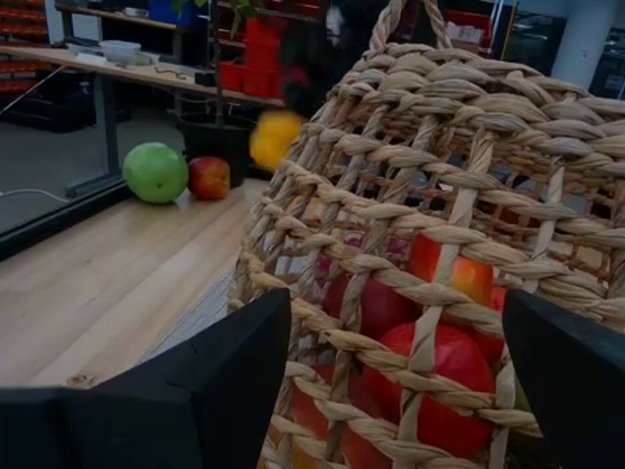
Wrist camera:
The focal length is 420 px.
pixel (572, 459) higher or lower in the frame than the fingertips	lower
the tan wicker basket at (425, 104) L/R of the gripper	right
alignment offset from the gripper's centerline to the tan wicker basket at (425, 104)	right: 1.2 cm, then up: 4.9 cm
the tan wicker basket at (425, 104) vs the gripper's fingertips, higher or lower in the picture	higher
